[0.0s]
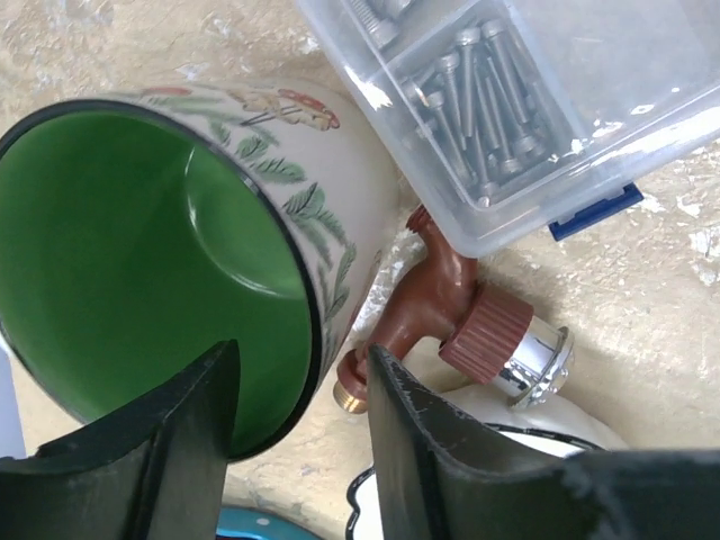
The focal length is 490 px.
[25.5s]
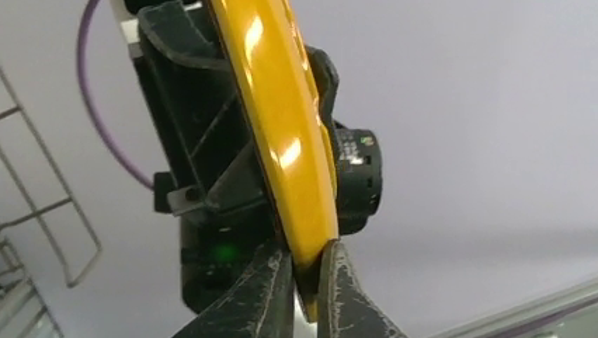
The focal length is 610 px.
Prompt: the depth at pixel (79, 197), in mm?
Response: That's 804 millimeters.

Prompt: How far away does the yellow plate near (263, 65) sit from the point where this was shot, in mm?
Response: Approximately 136 millimeters.

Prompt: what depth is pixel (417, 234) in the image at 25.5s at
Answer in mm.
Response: Roughly 803 millimeters.

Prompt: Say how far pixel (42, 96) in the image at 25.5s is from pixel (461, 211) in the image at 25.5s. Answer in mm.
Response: Approximately 552 millimeters.

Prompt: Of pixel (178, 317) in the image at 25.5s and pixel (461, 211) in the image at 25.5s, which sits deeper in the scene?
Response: Pixel (461, 211) in the image at 25.5s, by depth.

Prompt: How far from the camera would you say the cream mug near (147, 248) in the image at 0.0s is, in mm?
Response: Maybe 184 millimeters.

